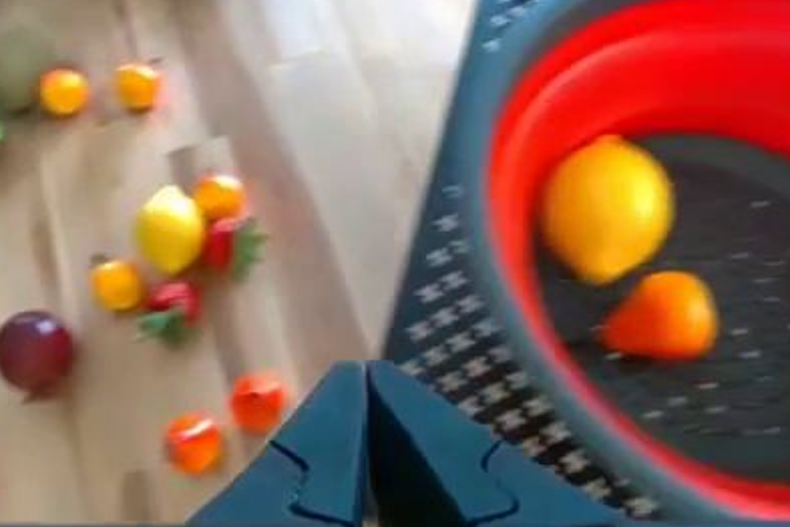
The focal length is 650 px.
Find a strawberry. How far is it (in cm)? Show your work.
Position in the image: (232, 244)
Opposite edges: (225, 271), (242, 217)
Size in the image = √((242 - 225)² + (271 - 217)²) = 57 px
Physical size ≈ 3.5 cm
Depth = focal length · physical size / size in the image = 650 · 3.5 / 57 = 39.9 cm
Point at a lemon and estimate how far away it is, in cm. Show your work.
Position in the image: (608, 194)
Opposite edges: (558, 257), (654, 162)
Size in the image = √((654 - 558)² + (257 - 162)²) = 135 px
Physical size ≈ 4.6 cm
Depth = focal length · physical size / size in the image = 650 · 4.6 / 135 = 22.1 cm
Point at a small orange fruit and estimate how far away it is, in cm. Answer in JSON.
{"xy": [133, 77], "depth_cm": 45.8}
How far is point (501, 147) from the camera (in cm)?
20.7
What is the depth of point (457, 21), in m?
0.48
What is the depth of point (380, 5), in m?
0.50
